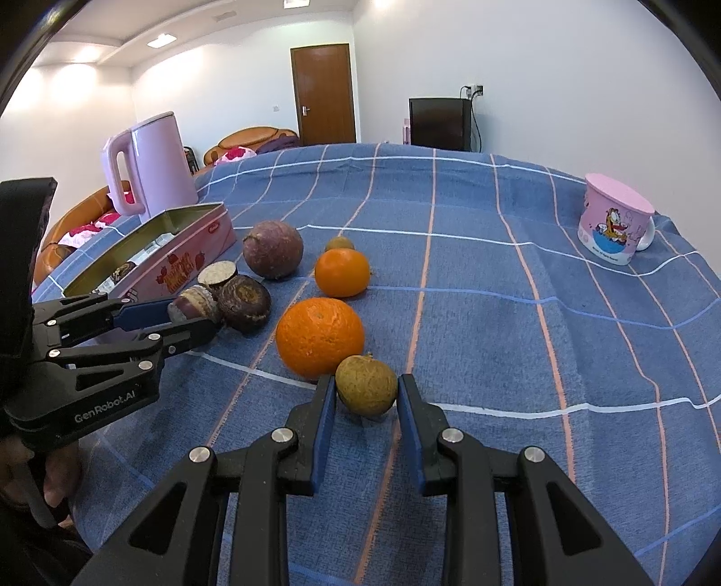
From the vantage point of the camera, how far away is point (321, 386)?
0.346 feet

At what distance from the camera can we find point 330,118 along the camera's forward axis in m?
3.472

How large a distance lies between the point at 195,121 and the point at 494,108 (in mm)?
4009

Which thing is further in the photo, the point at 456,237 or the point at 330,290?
the point at 456,237

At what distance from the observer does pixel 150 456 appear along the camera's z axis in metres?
0.103

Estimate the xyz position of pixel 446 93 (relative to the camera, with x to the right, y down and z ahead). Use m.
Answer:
(0.580, -1.512, 1.429)

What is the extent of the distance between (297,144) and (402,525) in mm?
3790

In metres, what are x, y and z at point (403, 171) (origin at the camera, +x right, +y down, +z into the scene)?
(0.056, -0.197, 0.355)

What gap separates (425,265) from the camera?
0.221 meters

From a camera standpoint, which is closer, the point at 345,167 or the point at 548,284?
the point at 548,284

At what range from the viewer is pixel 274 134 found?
10.180 ft

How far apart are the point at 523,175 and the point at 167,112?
2.009ft

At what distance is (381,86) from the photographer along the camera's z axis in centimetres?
239.3

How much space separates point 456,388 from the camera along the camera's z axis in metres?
0.133

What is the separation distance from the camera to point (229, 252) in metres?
0.268

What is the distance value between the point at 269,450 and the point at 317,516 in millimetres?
52

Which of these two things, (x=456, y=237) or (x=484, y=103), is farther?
(x=484, y=103)

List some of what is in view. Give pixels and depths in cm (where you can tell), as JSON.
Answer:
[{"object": "small brown-green fruit", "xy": [365, 384], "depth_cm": 10.6}, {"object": "blue checked cloth", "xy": [496, 316], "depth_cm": 16.9}, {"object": "pink cartoon mug", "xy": [615, 226]}, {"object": "large orange", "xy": [319, 336], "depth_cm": 12.7}]
